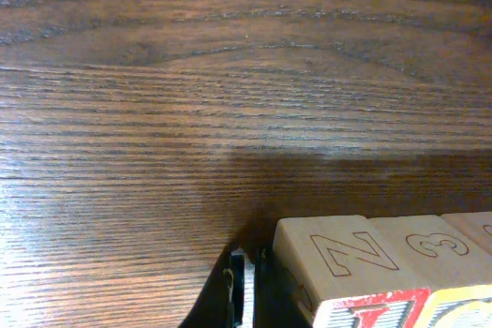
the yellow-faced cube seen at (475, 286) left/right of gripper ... right
